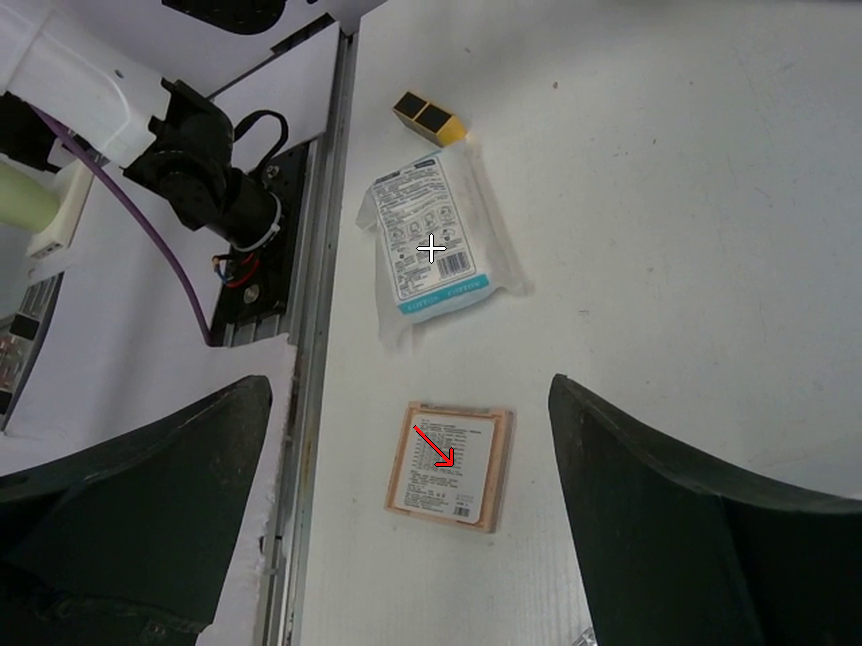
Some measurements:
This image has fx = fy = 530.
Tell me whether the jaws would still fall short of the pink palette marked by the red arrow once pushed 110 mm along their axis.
No

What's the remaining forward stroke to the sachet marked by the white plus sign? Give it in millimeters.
179 mm

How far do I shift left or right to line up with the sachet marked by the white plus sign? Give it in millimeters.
Right 5 mm

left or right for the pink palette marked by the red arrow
Right

